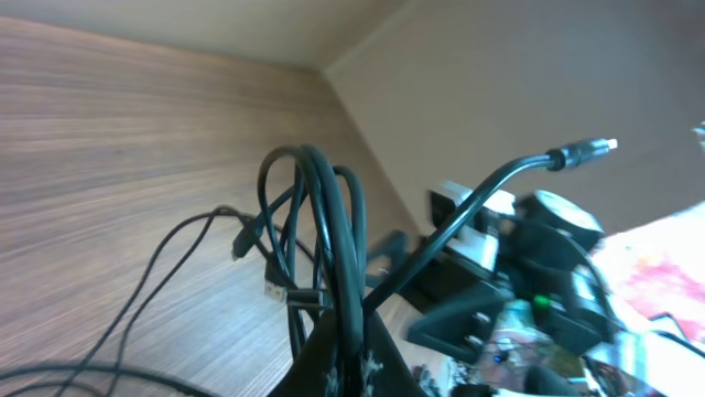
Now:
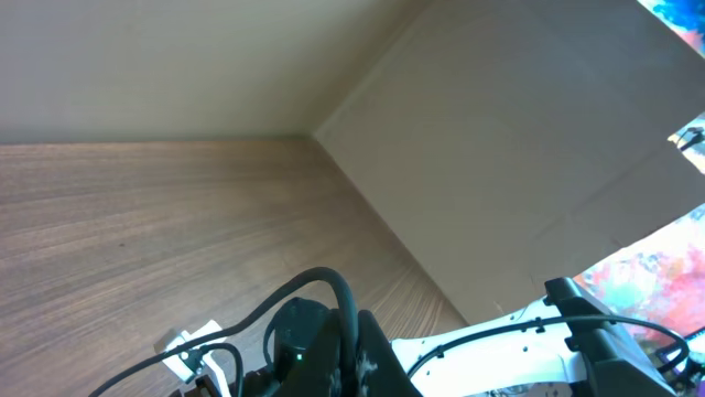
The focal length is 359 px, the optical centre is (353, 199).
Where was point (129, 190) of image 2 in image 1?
[128, 93]
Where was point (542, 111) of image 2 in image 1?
[572, 82]
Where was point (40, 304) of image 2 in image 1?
[24, 202]
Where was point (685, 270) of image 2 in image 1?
[653, 263]
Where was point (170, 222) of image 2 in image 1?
[171, 136]
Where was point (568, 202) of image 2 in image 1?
[578, 180]
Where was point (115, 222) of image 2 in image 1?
[110, 126]
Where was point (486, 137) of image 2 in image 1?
[508, 100]
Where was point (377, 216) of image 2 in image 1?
[379, 167]
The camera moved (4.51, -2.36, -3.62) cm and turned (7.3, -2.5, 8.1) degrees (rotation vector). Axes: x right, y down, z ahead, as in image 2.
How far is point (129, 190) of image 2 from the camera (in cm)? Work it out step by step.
Same point in image 1: (128, 93)
Lens distortion: small
Without the rotation = (128, 93) rotated by (-7.3, 2.5, -8.1) degrees = (145, 173)
Shift in y = 173 - 190 = -17 px
Pixels from centre = 173 - 199 = -26 px
Depth = (focal length · move down - pixels from centre · move ahead) / shift = (359 · (-2.36) - (-26) · (-3.62)) / (-17) = (-847.24 - 94.12) / (-17) = -941.36 / (-17) = 55.4 cm
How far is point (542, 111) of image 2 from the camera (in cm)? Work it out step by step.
Same point in image 1: (572, 82)
Lens distortion: small
Without the rotation = (572, 82) rotated by (-7.3, 2.5, -8.1) degrees = (570, 98)
Shift in x = 570 - 542 = 28 px
Pixels from centre = 570 - 353 = 217 px
Depth = (focal length · move right - pixels from centre · move ahead) / shift = (359 · 4.51 - 217 · (-3.62)) / 28 = (1619.09 - (-785.54)) / 28 = 2404.63 / 28 = 85.9 cm
